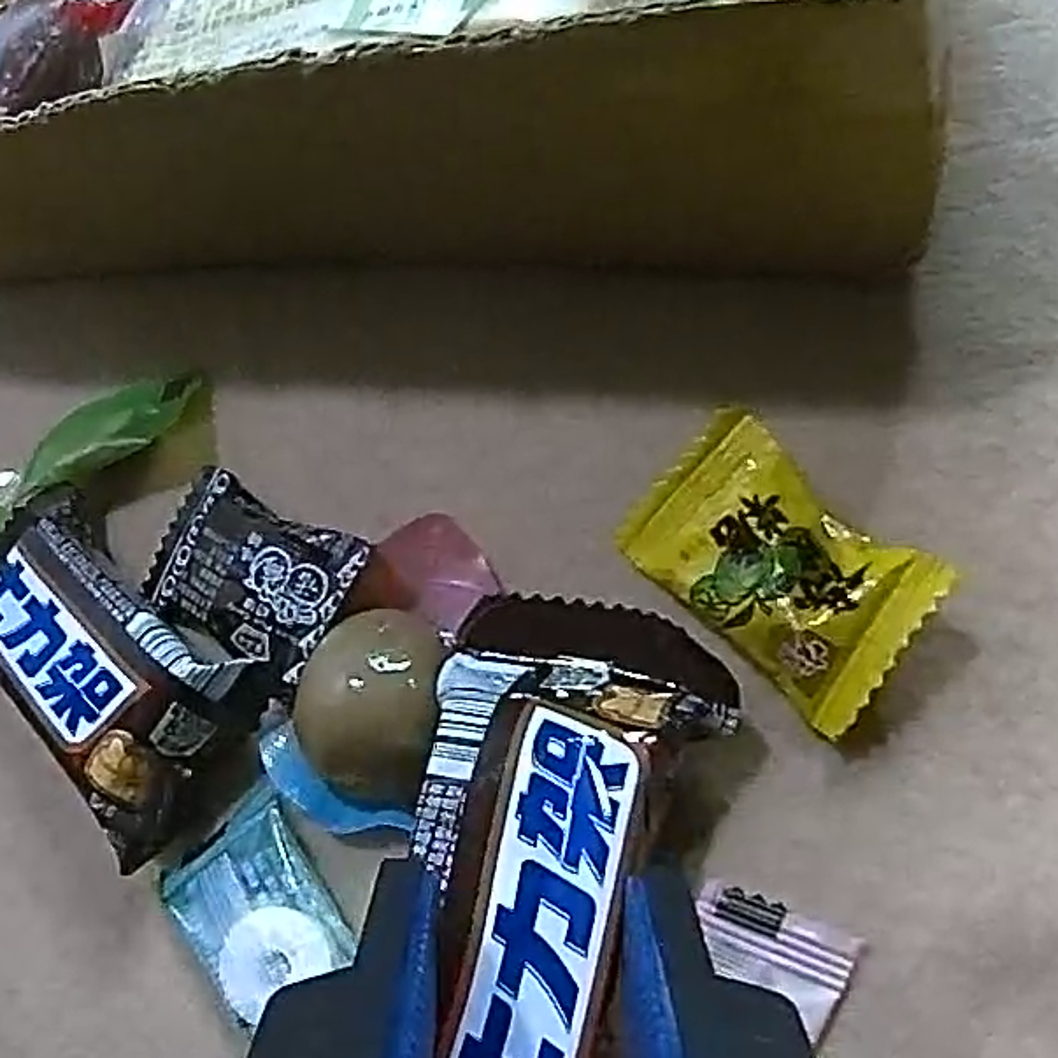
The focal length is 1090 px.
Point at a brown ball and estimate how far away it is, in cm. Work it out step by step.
Location: (369, 674)
Endpoints: (350, 797), (381, 612)
Size in the image = sqrt((381 - 350)^2 + (797 - 612)^2) = 188 px
Physical size: about 2.7 cm
Distance from the camera = focal length * physical size / size in the image = 1090 * 2.7 / 188 = 15.7 cm
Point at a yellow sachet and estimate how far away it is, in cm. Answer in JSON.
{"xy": [818, 602], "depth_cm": 14.0}
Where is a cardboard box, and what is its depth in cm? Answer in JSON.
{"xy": [778, 135], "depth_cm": 13.4}
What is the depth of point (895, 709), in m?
0.142
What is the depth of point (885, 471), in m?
0.154
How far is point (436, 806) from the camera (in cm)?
13.0
